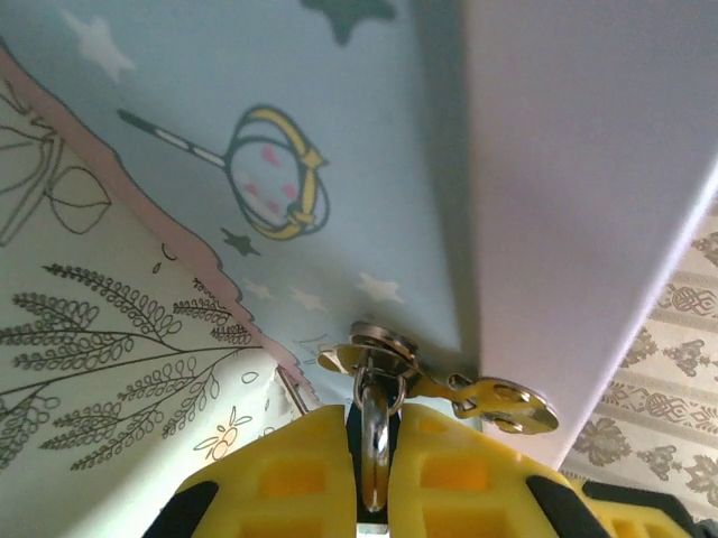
How much is the distance from point (420,332) to point (457,461)?
A. 34 mm
B. 22 mm
B
Tell me the distance between point (205,181) and point (28,331).
A. 22 mm
B. 34 mm
B
distance point (57,501) and point (521,488)
A. 74 mm
B. 49 mm
A
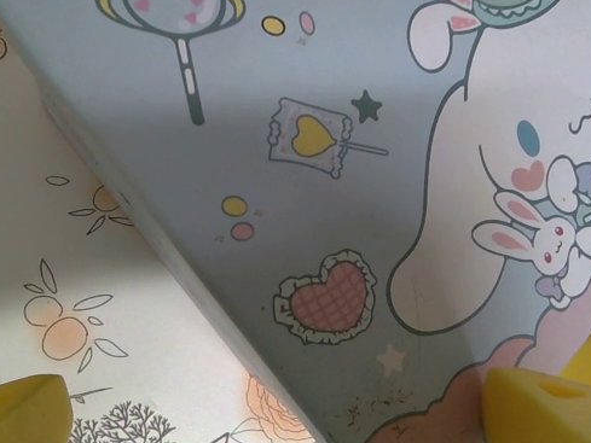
How much is the distance from point (24,332) to point (311,146)?
A. 274 mm
B. 166 mm
C. 101 mm
D. 62 mm
C
Tell me the distance between point (569,162) and point (232,256).
A. 79 mm
B. 135 mm
A
distance point (226,278) and point (423,139)
A. 45 mm
B. 63 mm
C. 32 mm
D. 89 mm
A
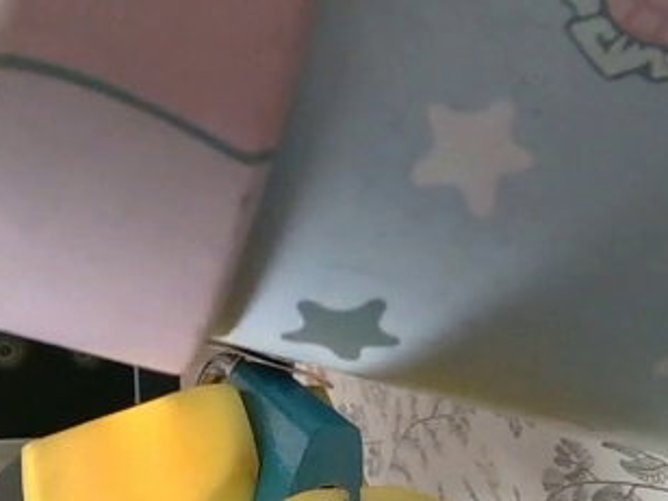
How much is the distance from point (541,293) to point (313,96)?
A. 56 mm
B. 14 mm
C. 28 mm
D. 7 mm
C
Tell me the distance between point (74,24) and point (313,152).
A. 73 mm
B. 21 mm
C. 39 mm
B
distance point (159,254) and point (31,400)
A. 53 mm
B. 131 mm
C. 34 mm
D. 83 mm
B
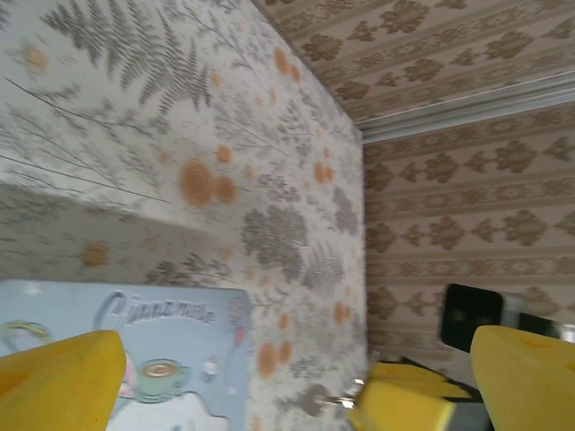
How much is the distance from point (233,338) to point (185,143)?
A. 370 mm
B. 185 mm
C. 740 mm
B
Tell me the distance between point (335,353) and point (256,124).
A. 715 mm
B. 1336 mm
C. 382 mm
D. 2497 mm
C
distance point (416,404) and point (149,161)
A. 139 mm
B. 258 mm
B
